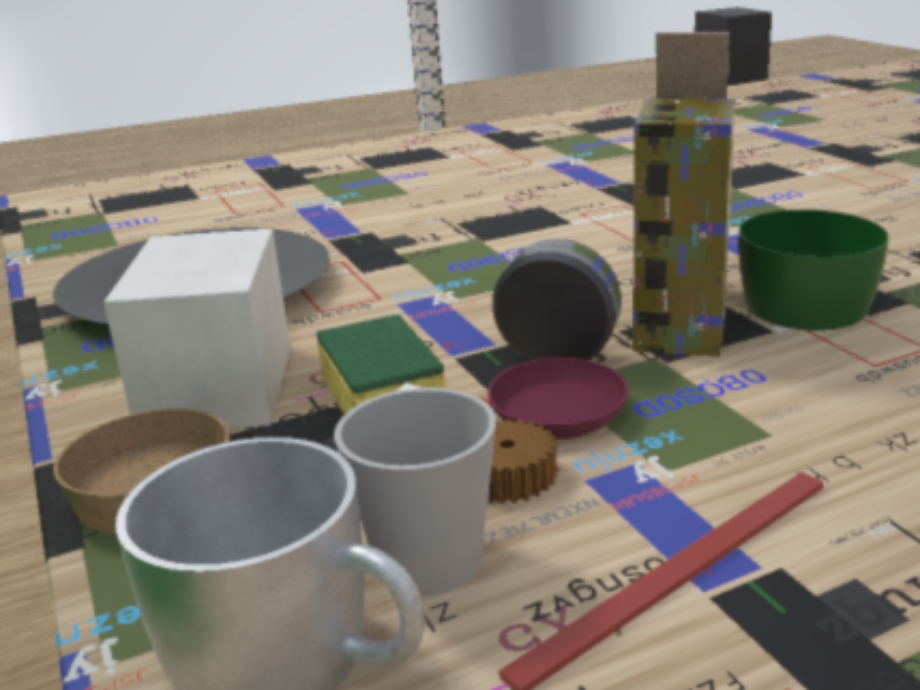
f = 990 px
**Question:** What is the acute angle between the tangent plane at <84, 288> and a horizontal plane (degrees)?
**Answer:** 18°.

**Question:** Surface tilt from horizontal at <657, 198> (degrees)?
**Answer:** 90°.

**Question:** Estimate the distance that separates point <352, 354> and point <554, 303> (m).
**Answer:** 0.136 m.

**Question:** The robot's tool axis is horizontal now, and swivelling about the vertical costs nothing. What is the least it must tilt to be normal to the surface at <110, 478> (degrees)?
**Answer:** 90°.

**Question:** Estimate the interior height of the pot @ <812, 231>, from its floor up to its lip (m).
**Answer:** 0.055 m.

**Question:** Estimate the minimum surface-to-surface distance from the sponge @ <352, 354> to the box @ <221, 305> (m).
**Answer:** 0.028 m.

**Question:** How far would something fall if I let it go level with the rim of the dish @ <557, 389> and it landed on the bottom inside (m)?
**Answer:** 0.014 m.

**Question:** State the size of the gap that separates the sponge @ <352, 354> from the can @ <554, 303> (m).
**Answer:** 0.055 m.

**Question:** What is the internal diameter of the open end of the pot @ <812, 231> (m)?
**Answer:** 0.106 m.

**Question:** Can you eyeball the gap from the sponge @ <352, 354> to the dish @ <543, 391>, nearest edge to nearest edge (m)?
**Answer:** 0.026 m.

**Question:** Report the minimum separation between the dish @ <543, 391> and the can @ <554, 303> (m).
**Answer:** 0.012 m.

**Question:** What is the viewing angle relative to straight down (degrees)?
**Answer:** 65°.

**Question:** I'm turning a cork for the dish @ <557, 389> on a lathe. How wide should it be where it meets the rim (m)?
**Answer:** 0.084 m.

